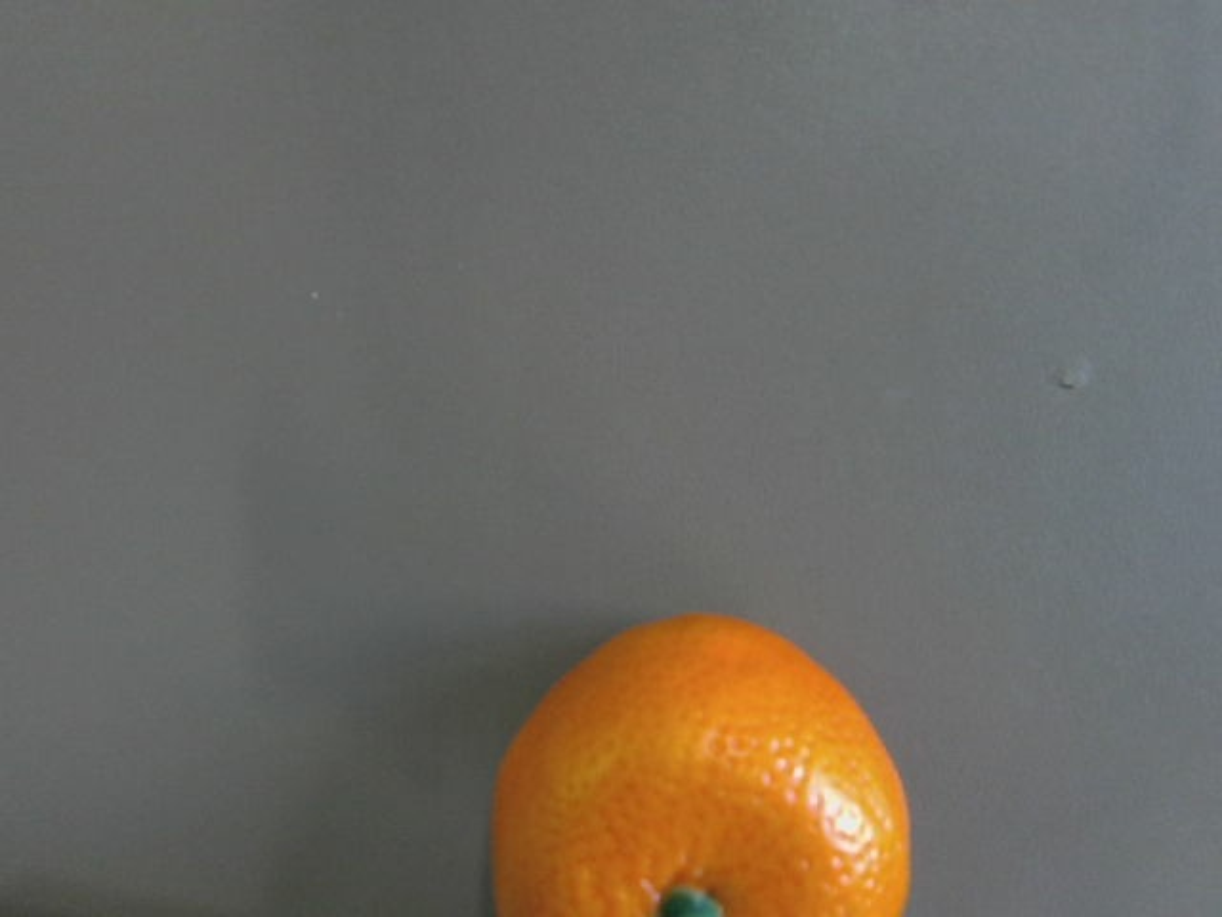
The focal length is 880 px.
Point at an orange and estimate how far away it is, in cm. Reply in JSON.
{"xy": [697, 774], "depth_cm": 13.2}
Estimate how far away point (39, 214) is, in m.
0.194
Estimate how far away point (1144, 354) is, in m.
0.176
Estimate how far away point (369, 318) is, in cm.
18.8
